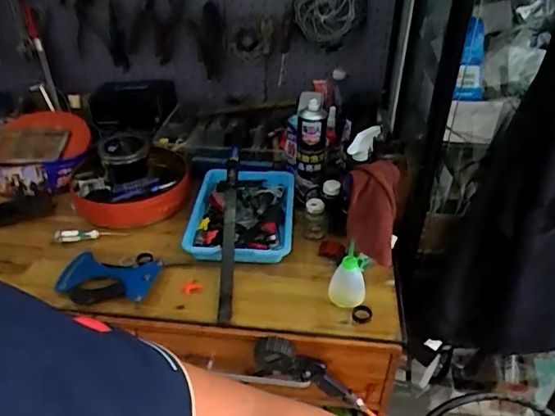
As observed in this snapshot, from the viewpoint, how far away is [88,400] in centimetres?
21.6

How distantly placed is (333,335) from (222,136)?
86.2cm

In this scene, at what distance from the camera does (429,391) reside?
4.777 ft

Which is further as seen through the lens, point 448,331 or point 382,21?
point 382,21

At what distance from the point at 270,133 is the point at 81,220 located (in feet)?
2.050

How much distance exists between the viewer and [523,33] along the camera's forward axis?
109.4cm

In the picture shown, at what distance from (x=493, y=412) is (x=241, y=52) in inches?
54.50

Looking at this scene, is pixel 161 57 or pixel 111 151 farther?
pixel 161 57

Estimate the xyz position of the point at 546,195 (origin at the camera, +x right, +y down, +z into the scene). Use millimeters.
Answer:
(494, -23, 897)

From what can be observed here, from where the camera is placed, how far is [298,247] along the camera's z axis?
1172mm

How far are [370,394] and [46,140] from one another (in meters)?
0.995

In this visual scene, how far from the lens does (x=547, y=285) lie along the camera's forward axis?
1.109 metres

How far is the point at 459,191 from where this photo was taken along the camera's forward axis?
41.09 inches

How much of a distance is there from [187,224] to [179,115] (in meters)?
0.489

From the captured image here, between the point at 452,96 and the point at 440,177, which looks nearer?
the point at 452,96

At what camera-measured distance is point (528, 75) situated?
0.957 meters

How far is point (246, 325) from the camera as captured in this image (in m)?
0.900

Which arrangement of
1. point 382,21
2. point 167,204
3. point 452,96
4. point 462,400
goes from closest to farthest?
point 452,96 → point 167,204 → point 462,400 → point 382,21

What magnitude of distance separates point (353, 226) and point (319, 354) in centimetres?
26.6

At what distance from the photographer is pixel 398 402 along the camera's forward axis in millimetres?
1489

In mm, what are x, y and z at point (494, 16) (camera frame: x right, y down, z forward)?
(478, -421, 1075)

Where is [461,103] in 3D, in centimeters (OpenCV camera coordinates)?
(34.1, -19.4, 90.8)

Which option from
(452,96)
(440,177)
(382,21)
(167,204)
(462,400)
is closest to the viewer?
(452,96)
